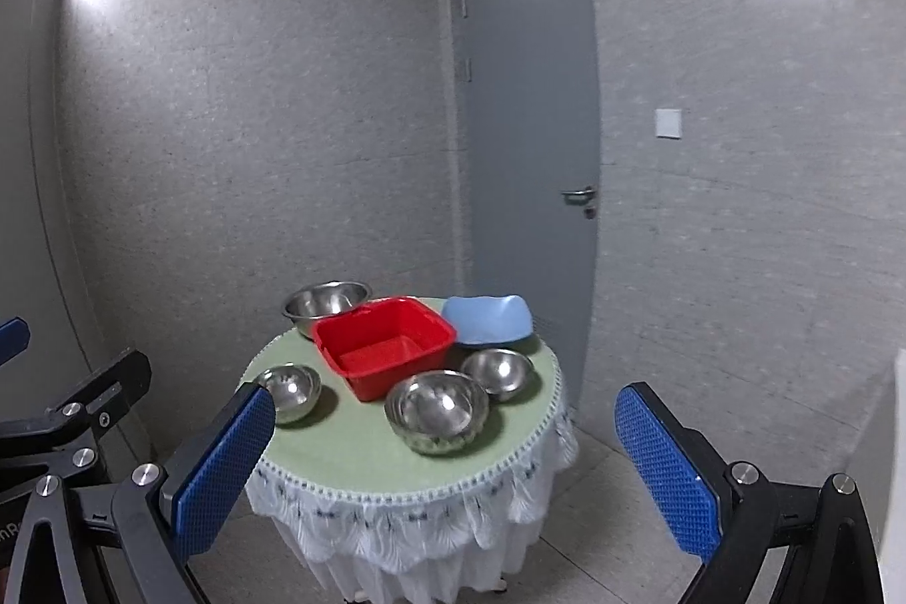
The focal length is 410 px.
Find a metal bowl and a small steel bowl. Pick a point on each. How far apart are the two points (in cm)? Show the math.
Metal bowl: pixel (437, 410), depth ≈ 55.1 cm
Small steel bowl: pixel (293, 386), depth ≈ 60.5 cm
Gap in the image plane ≈ 23.2 cm
Depth gap = 60.5 - 55.1 = 5.4 cm
Distance = √(gap in the image plane² + depth gap²) = √(23.2² + 5.4²) = 23.8 cm
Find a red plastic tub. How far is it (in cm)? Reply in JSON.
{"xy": [385, 341], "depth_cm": 79.1}
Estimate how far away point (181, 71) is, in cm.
129.2
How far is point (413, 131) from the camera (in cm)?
197.3
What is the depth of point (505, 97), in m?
1.74
